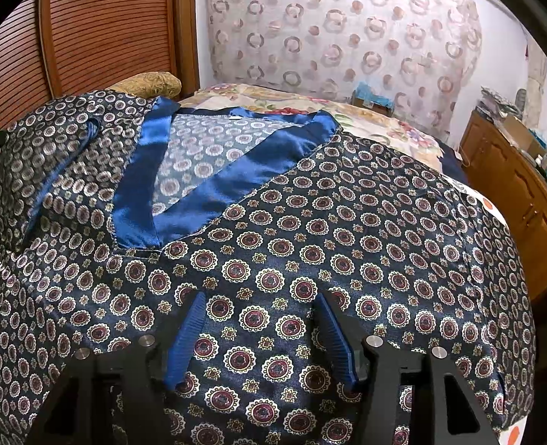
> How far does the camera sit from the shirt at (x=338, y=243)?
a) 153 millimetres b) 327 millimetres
a
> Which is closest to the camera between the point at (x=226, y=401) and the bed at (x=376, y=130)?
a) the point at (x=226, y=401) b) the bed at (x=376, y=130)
a
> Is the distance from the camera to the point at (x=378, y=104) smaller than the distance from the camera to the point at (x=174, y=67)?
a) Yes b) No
b
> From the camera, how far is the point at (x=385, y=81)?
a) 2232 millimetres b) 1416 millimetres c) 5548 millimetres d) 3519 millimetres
b
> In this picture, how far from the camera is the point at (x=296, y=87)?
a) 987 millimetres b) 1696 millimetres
b
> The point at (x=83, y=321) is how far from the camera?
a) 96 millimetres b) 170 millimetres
a
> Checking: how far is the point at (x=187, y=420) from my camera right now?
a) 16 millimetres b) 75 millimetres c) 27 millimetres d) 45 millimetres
b
